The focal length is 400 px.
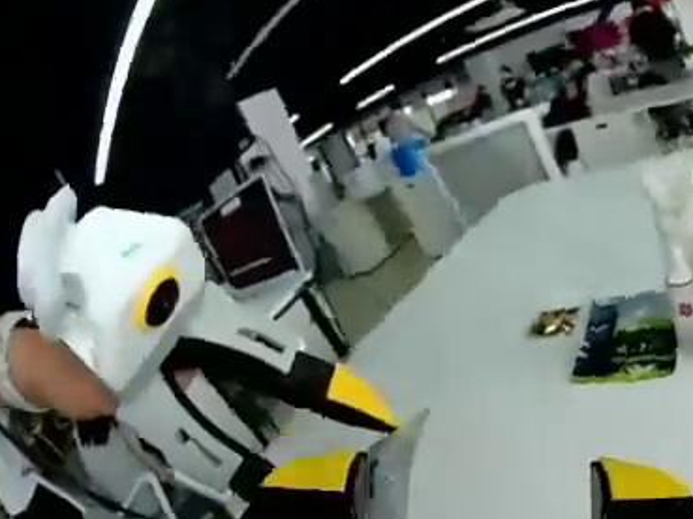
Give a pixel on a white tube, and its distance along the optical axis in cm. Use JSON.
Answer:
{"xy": [665, 232], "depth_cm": 27.3}

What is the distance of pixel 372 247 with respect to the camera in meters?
4.056

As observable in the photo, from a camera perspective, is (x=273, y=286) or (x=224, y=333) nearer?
(x=224, y=333)

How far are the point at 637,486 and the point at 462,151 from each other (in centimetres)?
130.8

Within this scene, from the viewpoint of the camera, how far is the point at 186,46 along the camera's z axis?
0.651 metres

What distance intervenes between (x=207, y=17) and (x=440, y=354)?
345.2 cm

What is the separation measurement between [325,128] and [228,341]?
575.5 centimetres

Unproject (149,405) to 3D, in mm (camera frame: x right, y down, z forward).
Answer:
(-99, 64, 164)

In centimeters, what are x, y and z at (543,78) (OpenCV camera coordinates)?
(247.5, -251.8, 447.0)

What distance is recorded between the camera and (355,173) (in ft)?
12.065

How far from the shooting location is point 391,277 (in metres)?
3.543

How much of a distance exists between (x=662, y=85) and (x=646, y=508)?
3.805 metres

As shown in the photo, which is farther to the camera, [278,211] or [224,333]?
[278,211]

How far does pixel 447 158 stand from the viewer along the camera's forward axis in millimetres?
1296

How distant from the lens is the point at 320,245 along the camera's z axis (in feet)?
14.610

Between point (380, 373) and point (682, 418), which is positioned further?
point (380, 373)

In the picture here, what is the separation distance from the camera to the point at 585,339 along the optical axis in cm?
38.9

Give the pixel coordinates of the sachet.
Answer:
(395, 469)

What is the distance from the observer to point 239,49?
365.9 centimetres
